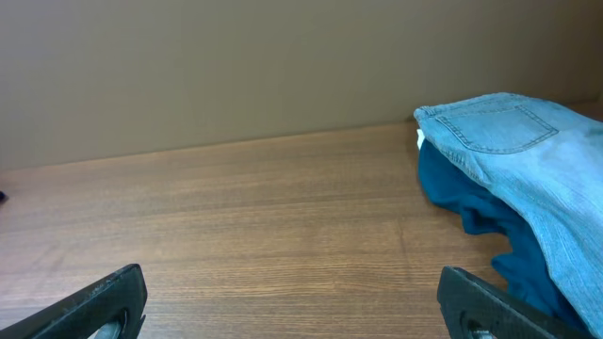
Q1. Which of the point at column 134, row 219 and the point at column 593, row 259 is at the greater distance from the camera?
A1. the point at column 134, row 219

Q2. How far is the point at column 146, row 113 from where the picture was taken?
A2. 63 cm

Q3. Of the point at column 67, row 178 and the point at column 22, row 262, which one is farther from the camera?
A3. the point at column 67, row 178

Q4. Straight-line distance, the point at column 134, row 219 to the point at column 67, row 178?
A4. 29 cm

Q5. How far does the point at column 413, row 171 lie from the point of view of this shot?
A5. 45 cm

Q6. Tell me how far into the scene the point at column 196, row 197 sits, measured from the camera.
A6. 49 cm

